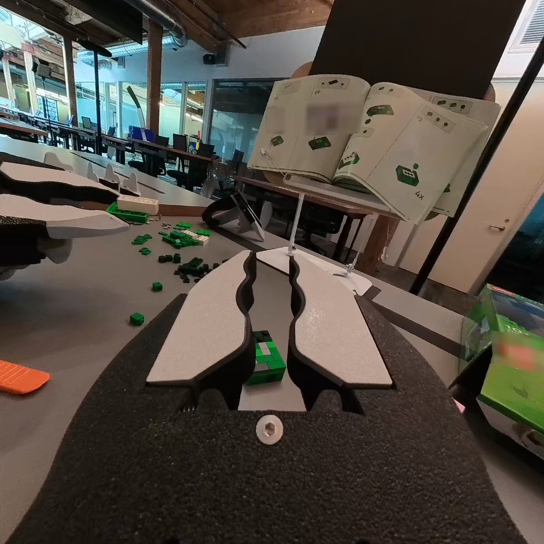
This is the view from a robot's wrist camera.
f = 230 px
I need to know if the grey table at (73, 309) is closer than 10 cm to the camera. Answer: Nope
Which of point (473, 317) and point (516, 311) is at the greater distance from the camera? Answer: point (473, 317)
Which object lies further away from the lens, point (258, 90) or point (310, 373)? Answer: point (258, 90)
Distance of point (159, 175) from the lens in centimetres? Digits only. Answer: 438.9
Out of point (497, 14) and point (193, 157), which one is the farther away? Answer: point (193, 157)
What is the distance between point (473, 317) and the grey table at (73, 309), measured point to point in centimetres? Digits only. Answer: 52.2
